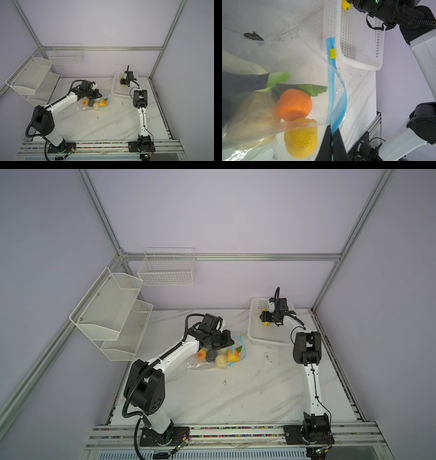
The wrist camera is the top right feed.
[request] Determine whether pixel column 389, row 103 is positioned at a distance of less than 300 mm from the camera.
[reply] No.
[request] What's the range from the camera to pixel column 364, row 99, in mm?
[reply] 490 mm.
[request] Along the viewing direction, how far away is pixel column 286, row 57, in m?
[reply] 0.219 m.
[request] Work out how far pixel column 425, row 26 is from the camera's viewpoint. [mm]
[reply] 183 mm.
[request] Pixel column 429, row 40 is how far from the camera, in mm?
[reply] 181 mm.
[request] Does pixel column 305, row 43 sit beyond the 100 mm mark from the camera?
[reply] Yes.
